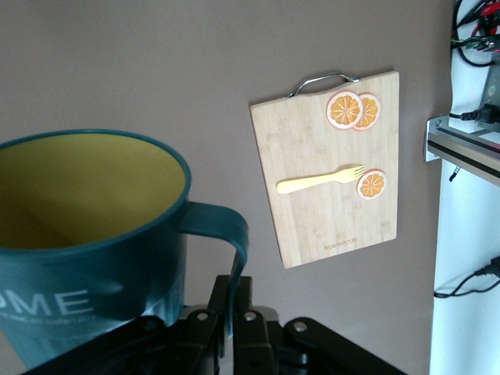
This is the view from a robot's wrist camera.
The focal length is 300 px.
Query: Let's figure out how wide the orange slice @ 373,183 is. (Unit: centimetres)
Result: 5.9
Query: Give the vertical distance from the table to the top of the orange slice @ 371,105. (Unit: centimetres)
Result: 2.2
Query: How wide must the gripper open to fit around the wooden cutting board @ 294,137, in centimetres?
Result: 23.9
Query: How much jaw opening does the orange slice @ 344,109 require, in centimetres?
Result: 5.6
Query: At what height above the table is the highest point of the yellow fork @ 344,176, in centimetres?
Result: 2.4
